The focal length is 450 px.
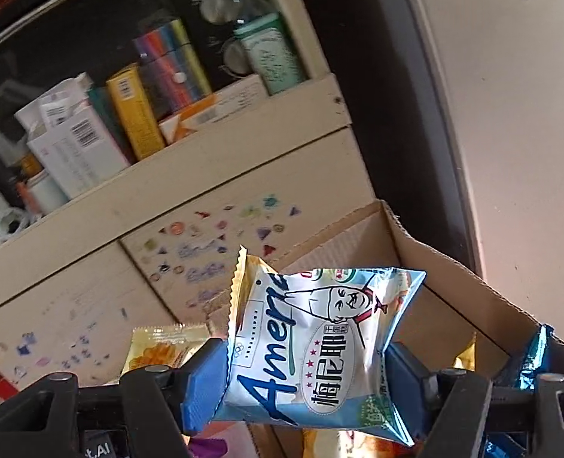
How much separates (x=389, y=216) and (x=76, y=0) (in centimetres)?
40.0

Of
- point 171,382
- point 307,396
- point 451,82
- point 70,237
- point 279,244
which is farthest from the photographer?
point 279,244

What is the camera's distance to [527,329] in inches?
10.10

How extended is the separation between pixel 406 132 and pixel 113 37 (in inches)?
13.84

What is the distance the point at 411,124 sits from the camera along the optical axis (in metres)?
0.485

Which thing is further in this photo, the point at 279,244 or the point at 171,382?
the point at 279,244

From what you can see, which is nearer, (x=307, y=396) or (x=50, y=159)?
(x=307, y=396)

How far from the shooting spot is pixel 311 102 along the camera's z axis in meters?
0.423

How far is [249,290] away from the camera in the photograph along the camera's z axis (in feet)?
0.467

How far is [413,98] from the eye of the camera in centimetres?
45.2

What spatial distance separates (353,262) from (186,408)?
334 mm

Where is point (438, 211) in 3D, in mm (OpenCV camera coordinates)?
(191, -22, 524)

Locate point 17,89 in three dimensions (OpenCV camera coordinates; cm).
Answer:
(-31.0, -16.4, 43.5)

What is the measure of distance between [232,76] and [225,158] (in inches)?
4.48

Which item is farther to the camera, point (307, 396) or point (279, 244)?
point (279, 244)

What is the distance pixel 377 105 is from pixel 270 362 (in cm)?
47.3

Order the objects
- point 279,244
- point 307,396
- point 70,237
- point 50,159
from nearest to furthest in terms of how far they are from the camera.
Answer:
1. point 307,396
2. point 50,159
3. point 70,237
4. point 279,244

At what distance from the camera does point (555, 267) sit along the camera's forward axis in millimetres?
455

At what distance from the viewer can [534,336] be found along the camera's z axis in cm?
22.8

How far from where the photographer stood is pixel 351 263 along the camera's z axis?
413 mm

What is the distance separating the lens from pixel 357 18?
46.8 centimetres

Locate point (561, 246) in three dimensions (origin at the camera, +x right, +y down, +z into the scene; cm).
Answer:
(32.0, 1.7, 44.0)

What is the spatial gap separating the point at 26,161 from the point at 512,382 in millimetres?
489
